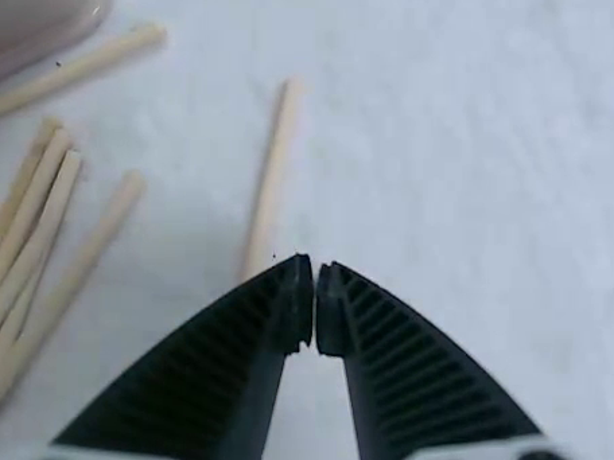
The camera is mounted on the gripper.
Figure out whether point 537,7 or point 396,433 is nearer the camera. Tell me briefly.
=> That's point 396,433.
I need to know if point 112,119 is closer than 290mm to the camera.
=> yes
What distance separates point 104,97 from the camera? Use millimeters. A rough figure will do. Tell me briefly.
=> About 212mm.
the camera and point 399,45 less than 400mm apart?
=> yes
From where the camera stands, is point 195,441 or point 509,89 closer? Tell me briefly.
=> Closer: point 195,441
